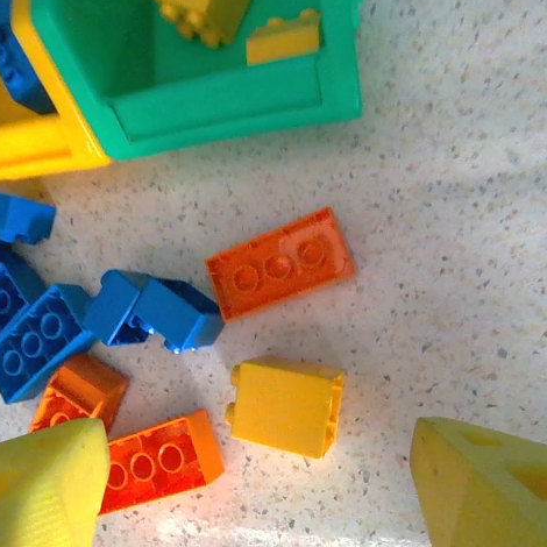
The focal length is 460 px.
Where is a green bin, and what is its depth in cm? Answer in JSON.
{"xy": [153, 92], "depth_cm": 19.4}
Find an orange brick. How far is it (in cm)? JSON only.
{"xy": [85, 389], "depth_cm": 22.7}
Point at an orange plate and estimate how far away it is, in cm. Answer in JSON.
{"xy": [303, 256], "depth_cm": 20.6}
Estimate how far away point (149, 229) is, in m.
0.244
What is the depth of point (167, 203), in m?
0.242
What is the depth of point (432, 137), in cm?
19.9
